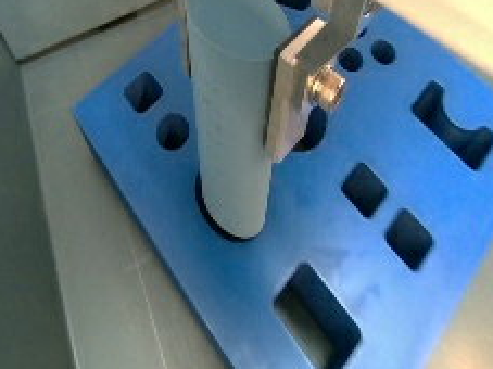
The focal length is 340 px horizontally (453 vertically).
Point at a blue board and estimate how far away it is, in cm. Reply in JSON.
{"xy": [372, 237], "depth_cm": 19.8}
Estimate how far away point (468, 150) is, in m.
0.241
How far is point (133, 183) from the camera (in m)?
0.210
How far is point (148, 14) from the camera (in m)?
0.333
